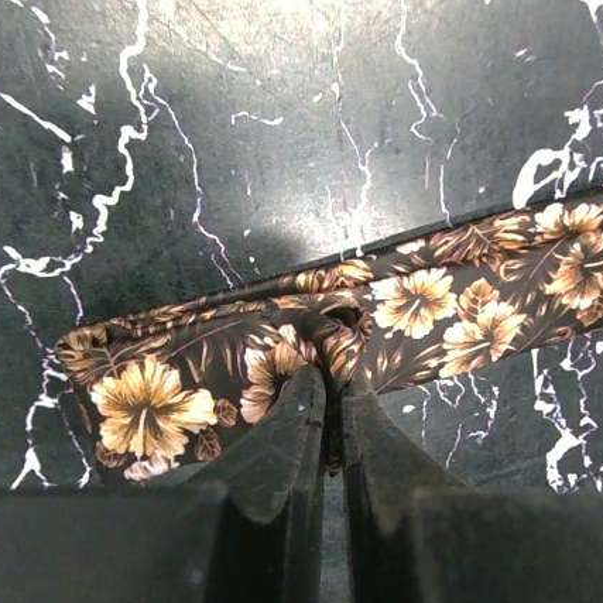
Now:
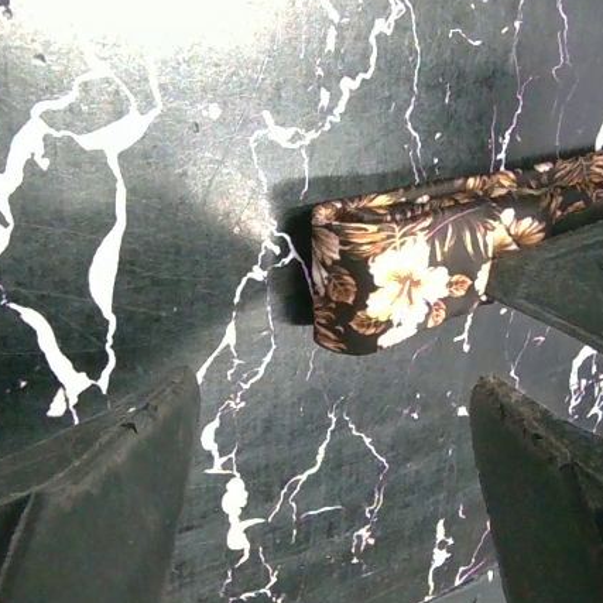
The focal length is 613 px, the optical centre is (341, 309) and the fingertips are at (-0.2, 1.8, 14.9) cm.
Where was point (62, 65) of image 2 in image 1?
out of view
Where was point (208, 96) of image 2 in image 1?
out of view
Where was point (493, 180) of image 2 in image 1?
[333, 273]
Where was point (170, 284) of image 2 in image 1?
out of view
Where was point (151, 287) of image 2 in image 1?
out of view
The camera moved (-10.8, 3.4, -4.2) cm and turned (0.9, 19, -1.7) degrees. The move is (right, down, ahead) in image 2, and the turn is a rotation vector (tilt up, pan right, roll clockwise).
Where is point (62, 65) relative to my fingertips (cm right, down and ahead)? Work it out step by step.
In image 1: out of view, so can't triangulate
Depth: about 13.0 cm
Right of the camera = (x - centre x) * depth / focal length = (62 - 341) * 13.0 / 613 = -5.9 cm
Down from the camera = (y - centre y) * depth / focal length = (65 - 309) * 13.0 / 613 = -5.2 cm
From the fingertips = (right, down, depth) - fingertips = (-5.9, -5.2, 13.0) - (-0.2, 1.8, 14.9) = (-5.7, -7.0, -1.9) cm
If I closed now, would that point be between the fingertips? no
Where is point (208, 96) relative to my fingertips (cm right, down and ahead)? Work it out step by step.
In image 1: out of view, so can't triangulate
Depth: about 14.9 cm
Right of the camera = (x - centre x) * depth / focal length = (208 - 341) * 14.9 / 613 = -3.2 cm
Down from the camera = (y - centre y) * depth / focal length = (96 - 309) * 14.9 / 613 = -5.2 cm
From the fingertips = (right, down, depth) - fingertips = (-3.2, -5.2, 14.9) - (-0.2, 1.8, 14.9) = (-3.0, -7.0, 0.0) cm
If I closed now, would that point be between the fingertips? no
